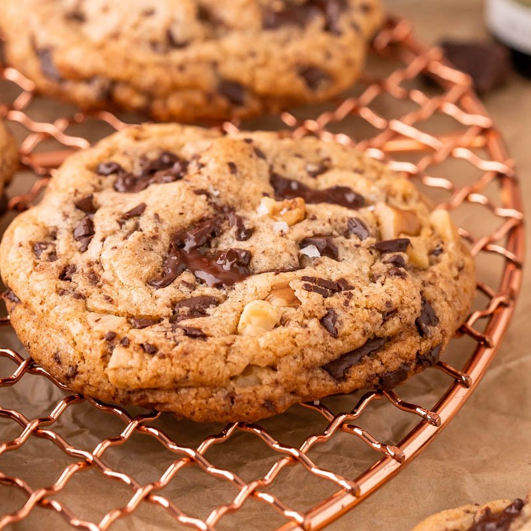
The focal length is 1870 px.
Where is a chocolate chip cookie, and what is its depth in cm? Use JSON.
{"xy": [230, 274], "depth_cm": 41.0}
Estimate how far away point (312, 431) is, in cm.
42.0
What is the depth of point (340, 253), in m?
0.42
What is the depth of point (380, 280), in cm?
41.1
